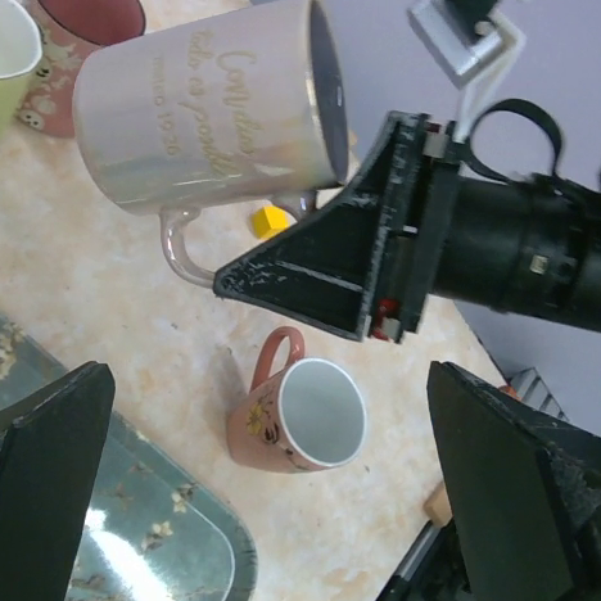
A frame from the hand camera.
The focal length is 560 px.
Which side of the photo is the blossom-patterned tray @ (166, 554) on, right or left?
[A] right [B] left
[B]
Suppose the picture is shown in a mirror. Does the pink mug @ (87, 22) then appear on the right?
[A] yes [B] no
[A]
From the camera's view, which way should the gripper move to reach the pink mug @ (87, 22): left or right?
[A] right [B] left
[B]
